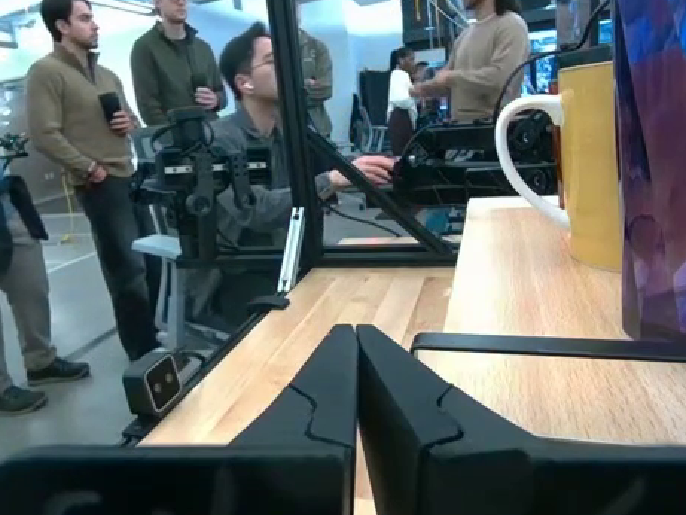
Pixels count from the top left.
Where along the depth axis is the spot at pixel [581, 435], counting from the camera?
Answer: 16.2 cm
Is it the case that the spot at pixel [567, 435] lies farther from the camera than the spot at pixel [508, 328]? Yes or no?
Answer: no
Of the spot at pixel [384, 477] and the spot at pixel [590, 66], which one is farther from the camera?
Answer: the spot at pixel [590, 66]
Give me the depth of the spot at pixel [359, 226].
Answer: 92.8 cm
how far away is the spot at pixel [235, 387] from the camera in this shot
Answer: 49.2 cm
